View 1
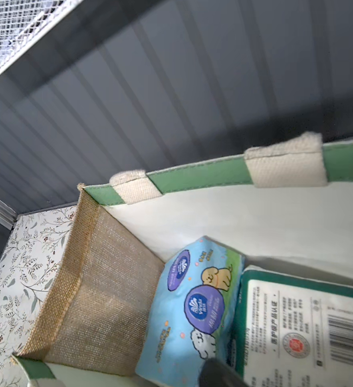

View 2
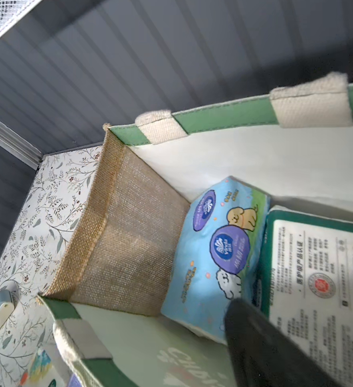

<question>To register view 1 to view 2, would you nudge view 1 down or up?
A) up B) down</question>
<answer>A</answer>
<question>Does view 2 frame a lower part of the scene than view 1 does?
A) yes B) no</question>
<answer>A</answer>
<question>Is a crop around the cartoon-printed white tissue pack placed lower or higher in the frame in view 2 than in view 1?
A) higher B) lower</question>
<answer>A</answer>
